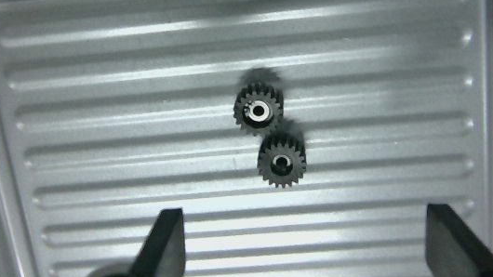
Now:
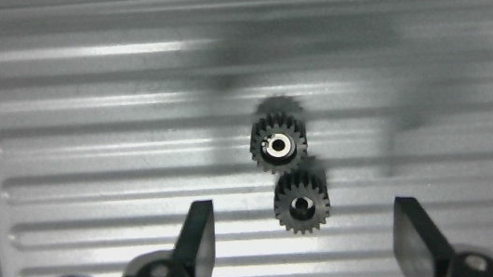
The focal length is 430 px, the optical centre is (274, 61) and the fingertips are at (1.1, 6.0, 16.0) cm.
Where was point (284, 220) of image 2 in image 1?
[266, 176]
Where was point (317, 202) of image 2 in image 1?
[294, 159]
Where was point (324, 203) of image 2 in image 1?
[300, 159]
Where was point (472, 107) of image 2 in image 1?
[430, 72]
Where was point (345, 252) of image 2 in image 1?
[324, 204]
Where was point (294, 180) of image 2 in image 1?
[274, 141]
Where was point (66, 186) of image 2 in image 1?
[79, 153]
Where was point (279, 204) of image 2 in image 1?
[261, 161]
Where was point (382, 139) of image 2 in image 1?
[352, 103]
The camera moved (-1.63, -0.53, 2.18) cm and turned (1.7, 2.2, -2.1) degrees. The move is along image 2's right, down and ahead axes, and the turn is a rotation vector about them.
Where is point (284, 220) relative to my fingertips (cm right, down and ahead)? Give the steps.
Match in image 1: (266, 176)
Lens distortion: small
Without the rotation = (266, 176) rotated by (-1.7, -2.2, 2.1) degrees = (245, 189)
Shift in x = 245 - 284 = -39 px
Pixels from centre = 245 - 274 = -29 px
Depth = (focal length × move right - pixels from centre × move ahead) / shift = (430 × (-1.63) - (-29) × 2.18) / (-39) = (-700.9 - (-63.22)) / (-39) = -637.68 / (-39) = 16.4 cm
Right of the camera = (x - centre x) × depth / focal length = (284 - 274) × 16.4 / 430 = 0.4 cm
Down from the camera = (y - centre y) × depth / focal length = (220 - 61) × 16.4 / 430 = 6.1 cm
From the fingertips = (right, down, depth) - fingertips = (0.4, 6.1, 16.4) - (1.1, 6.0, 16.0) = (-0.7, 0.1, 0.4) cm
Between the fingers? yes
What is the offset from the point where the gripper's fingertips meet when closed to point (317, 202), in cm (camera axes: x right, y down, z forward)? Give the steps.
Match in image 1: (294, 159)
Lens distortion: small
Without the rotation = (294, 159) rotated by (-1.7, -2.2, 2.1) degrees = (274, 173)
Shift in x = 274 - 317 = -43 px
Pixels from centre = 274 - 274 = 0 px
Depth = (focal length × move right - pixels from centre × move ahead) / shift = (430 × (-1.63) - 0 × 2.18) / (-43) = (-700.9 - 0) / (-43) = -700.9 / (-43) = 16.3 cm
Right of the camera = (x - centre x) × depth / focal length = (317 - 274) × 16.3 / 430 = 1.6 cm
Down from the camera = (y - centre y) × depth / focal length = (202 - 61) × 16.3 / 430 = 5.3 cm
From the fingertips = (right, down, depth) - fingertips = (1.6, 5.3, 16.3) - (1.1, 6.0, 16.0) = (0.5, -0.7, 0.3) cm
Between the fingers? yes
